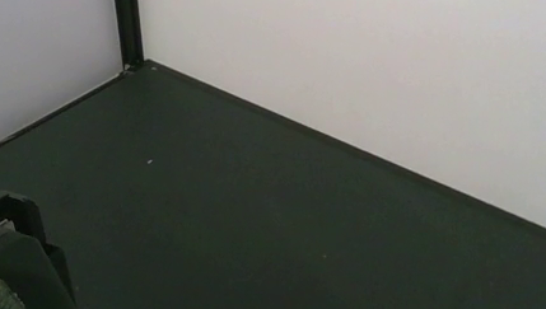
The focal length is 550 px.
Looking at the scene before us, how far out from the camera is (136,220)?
2.125 feet

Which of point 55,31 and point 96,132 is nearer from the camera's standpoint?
point 96,132

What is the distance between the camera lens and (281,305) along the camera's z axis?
1.866 ft

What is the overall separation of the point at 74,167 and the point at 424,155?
0.463 metres

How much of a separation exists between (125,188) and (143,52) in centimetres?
37.2

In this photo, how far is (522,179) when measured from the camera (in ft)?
2.232

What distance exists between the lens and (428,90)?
68.9 centimetres

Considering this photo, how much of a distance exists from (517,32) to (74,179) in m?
0.547

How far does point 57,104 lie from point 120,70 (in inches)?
5.54

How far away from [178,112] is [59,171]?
20.2 cm

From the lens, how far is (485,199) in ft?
2.373

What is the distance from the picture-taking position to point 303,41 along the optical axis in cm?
75.8

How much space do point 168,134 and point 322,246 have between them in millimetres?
287

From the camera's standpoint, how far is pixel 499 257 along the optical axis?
63.7cm

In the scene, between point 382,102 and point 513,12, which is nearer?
point 513,12

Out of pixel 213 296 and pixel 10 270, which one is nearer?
pixel 10 270

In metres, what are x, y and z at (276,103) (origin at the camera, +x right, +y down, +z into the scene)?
(0.004, -0.079, 0.851)

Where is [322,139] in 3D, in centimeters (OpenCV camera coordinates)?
(6.9, -2.2, 79.1)

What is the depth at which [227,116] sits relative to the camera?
0.825m

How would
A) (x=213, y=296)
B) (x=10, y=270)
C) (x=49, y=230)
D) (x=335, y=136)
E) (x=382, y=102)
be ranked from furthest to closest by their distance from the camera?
1. (x=335, y=136)
2. (x=382, y=102)
3. (x=49, y=230)
4. (x=213, y=296)
5. (x=10, y=270)

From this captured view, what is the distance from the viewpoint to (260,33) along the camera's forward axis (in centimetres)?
79.5

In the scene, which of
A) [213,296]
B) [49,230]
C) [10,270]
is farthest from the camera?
[49,230]

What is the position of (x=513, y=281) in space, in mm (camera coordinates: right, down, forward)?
(254, 135, 611)
